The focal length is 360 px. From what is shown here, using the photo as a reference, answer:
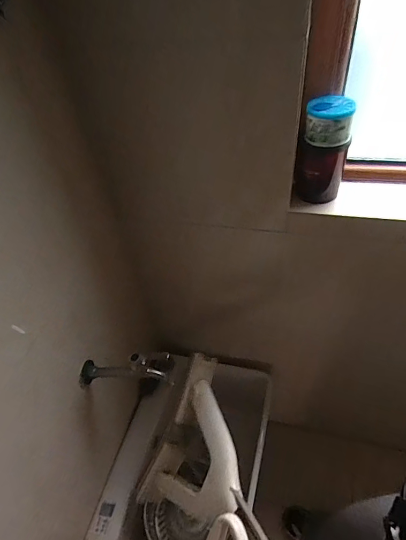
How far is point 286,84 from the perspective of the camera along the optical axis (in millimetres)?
503

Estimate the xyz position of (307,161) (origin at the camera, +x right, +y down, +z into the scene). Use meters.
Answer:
(0.168, -0.175, 0.574)

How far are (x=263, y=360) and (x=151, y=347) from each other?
0.323 meters

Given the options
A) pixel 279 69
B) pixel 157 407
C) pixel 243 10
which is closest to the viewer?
pixel 243 10

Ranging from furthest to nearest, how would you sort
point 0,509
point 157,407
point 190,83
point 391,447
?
point 391,447
point 157,407
point 0,509
point 190,83

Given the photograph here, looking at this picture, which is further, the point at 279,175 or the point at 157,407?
the point at 157,407

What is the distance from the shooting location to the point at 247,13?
16.77 inches

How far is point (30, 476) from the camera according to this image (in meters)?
0.836

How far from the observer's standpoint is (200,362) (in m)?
0.761

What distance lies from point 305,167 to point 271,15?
229mm

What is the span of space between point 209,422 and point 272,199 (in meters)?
0.421

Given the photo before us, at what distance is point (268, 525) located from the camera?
1.018 metres

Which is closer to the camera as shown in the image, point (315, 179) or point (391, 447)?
point (315, 179)

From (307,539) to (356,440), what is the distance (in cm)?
37.0

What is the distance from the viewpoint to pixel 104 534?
0.760 m

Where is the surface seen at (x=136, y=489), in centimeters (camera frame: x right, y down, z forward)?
(-15.7, 51.9, 84.1)

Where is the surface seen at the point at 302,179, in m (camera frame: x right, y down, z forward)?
(0.170, -0.154, 0.606)

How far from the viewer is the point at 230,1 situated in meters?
0.419

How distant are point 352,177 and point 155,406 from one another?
2.483ft

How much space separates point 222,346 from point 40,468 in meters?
0.531

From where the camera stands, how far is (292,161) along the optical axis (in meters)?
0.583

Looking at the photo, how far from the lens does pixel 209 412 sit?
2.183 ft

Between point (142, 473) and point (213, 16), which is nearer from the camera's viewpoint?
point (213, 16)
